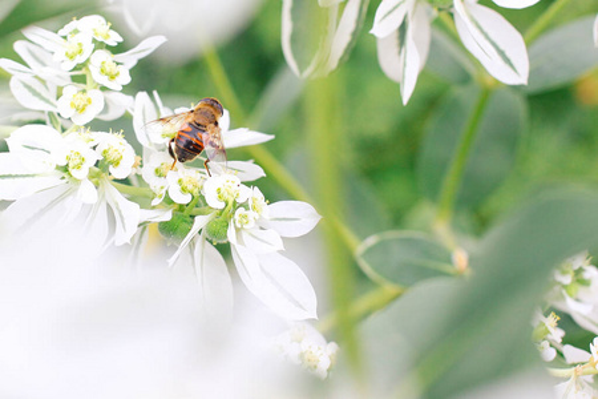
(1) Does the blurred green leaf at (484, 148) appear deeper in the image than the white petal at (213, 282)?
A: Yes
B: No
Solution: A: Yes
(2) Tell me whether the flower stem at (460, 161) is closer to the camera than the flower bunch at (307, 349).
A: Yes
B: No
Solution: B: No
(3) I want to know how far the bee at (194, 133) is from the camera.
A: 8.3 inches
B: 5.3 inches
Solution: A: 8.3 inches
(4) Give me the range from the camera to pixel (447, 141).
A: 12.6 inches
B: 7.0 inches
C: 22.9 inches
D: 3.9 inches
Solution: A: 12.6 inches
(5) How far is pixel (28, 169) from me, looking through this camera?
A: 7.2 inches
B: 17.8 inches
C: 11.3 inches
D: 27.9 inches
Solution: A: 7.2 inches
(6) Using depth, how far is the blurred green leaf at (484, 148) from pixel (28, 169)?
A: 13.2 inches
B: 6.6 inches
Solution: B: 6.6 inches
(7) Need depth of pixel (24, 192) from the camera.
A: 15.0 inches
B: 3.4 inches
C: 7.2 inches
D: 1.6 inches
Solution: C: 7.2 inches
